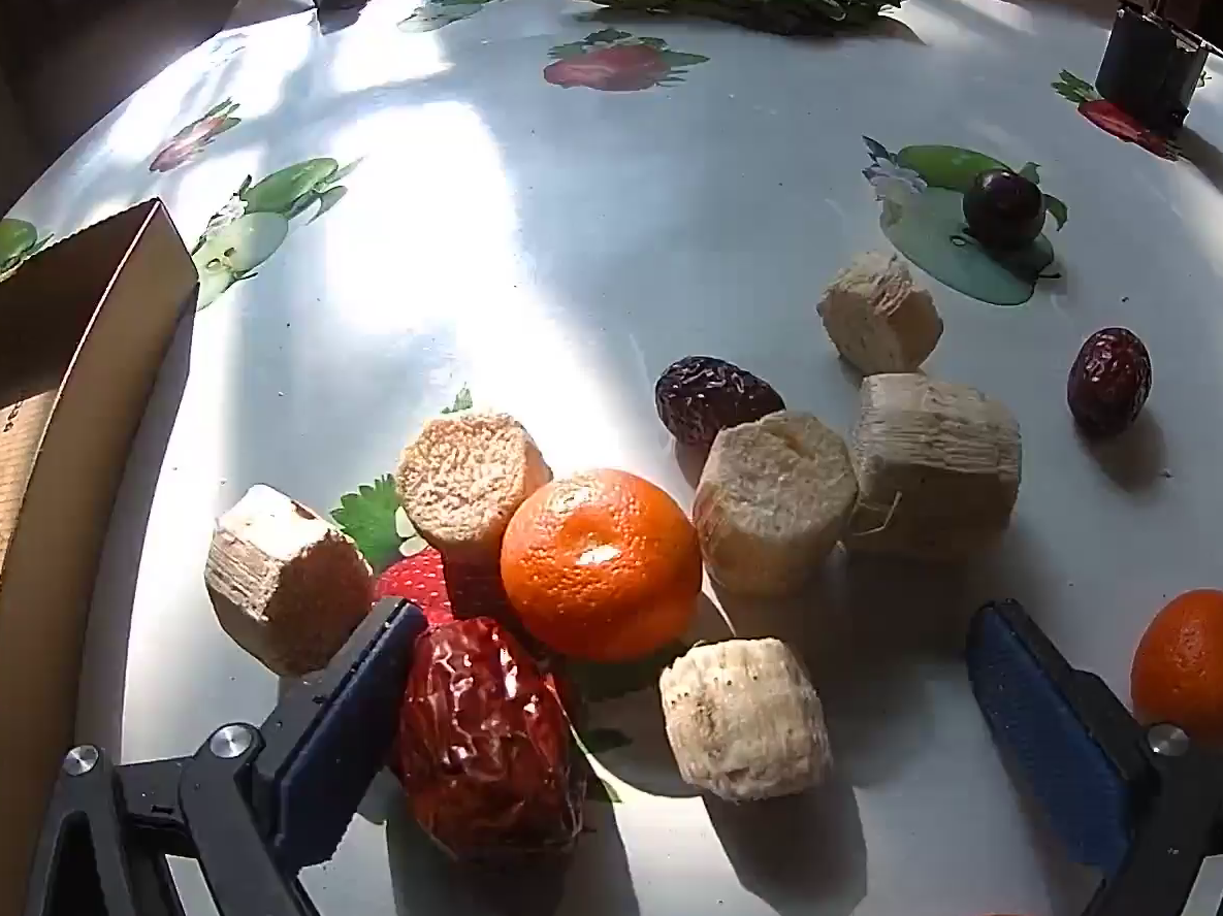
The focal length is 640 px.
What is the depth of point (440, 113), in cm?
23.1
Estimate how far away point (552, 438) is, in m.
0.135
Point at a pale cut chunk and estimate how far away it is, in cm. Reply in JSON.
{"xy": [288, 582], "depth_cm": 8.7}
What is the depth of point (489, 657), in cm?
9.0
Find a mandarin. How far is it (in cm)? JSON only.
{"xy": [603, 568], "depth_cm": 9.1}
